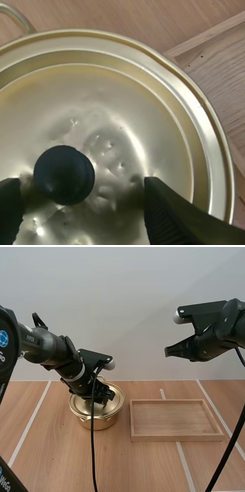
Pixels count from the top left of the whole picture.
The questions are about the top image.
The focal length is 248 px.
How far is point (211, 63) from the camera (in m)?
0.217
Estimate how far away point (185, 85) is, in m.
0.141
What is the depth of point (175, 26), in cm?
23.5
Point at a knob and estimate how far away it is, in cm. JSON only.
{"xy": [64, 174], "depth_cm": 10.4}
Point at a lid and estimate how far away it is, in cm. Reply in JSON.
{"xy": [92, 96], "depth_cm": 14.2}
